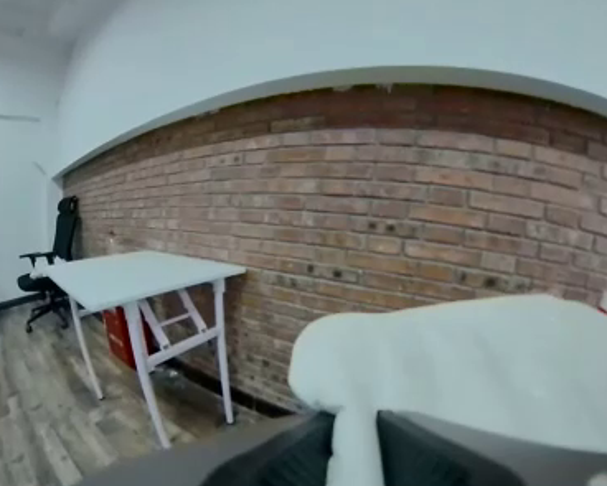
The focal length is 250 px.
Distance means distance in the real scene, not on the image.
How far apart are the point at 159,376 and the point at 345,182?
1.563 metres

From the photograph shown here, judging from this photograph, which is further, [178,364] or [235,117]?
[178,364]

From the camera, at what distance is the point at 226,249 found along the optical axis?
1.115 metres

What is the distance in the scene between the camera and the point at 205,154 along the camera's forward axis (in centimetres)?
115.9

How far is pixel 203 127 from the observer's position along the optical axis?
1161 millimetres

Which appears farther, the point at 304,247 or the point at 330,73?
the point at 304,247

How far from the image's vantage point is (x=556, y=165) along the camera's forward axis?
1.685 ft

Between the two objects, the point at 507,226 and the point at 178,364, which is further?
the point at 178,364

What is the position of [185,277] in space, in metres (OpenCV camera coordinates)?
(-0.412, 0.109, 0.841)

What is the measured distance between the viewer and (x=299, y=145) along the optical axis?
0.920m

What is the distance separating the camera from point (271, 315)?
101.7 cm

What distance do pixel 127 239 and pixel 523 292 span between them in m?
2.122

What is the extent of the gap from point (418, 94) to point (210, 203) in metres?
0.941

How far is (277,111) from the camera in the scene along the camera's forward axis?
95.9cm

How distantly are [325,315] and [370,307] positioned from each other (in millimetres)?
178

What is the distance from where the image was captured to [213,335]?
3.061 feet

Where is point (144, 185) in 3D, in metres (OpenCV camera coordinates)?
(-0.961, -0.371, 1.437)
